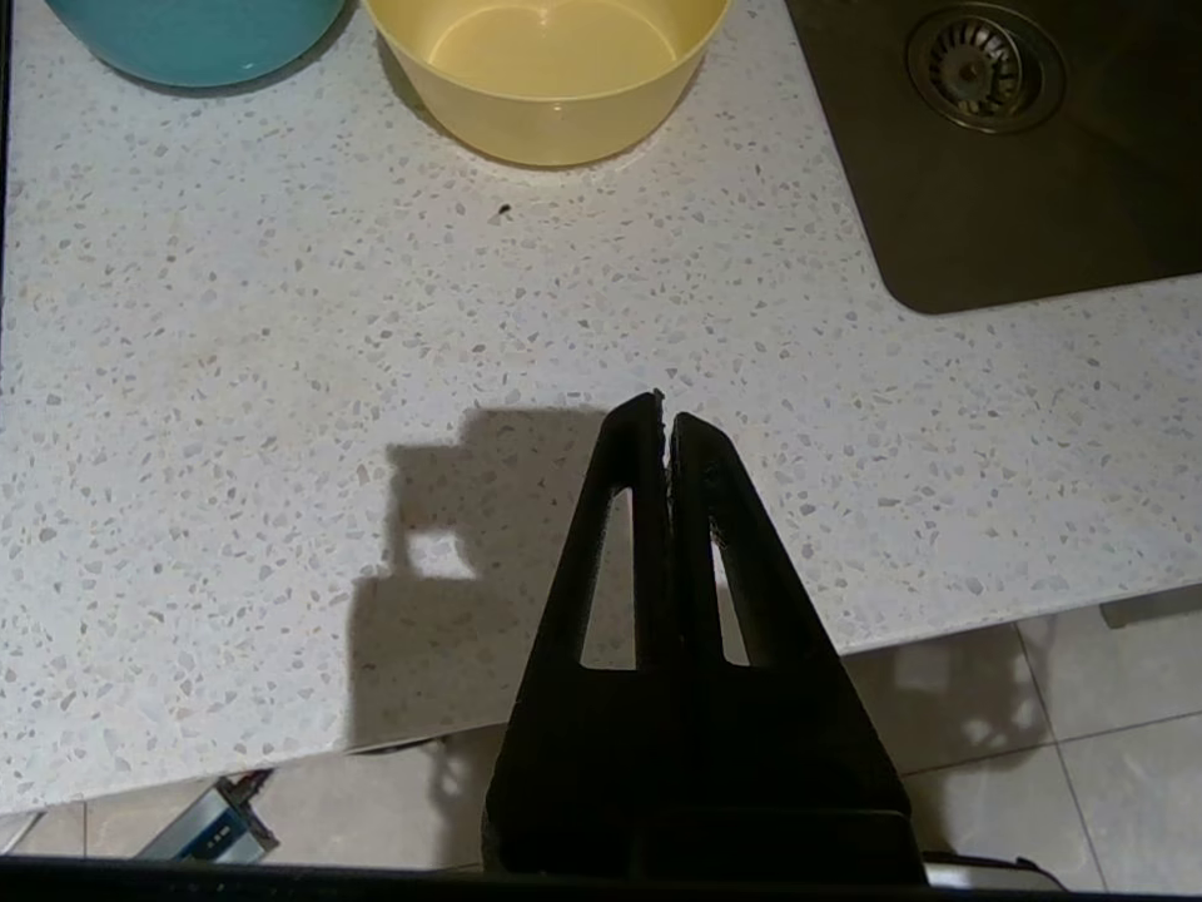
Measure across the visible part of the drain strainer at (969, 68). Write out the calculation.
Physical size ≈ 6.3 cm
Endpoints: (908, 68), (1062, 68)
Size in pixels = 1062 - 908 = 154 px
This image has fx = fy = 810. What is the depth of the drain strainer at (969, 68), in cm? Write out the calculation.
Distance = focal length * physical size / size in pixels = 810 * 6.3 / 154 = 33.1 cm
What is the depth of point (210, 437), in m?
0.264
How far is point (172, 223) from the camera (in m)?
0.289
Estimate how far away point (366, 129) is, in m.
0.301
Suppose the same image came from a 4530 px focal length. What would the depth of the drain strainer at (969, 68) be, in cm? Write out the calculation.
Distance = focal length * physical size / size in pixels = 4530 * 6.3 / 154 = 185.3 cm
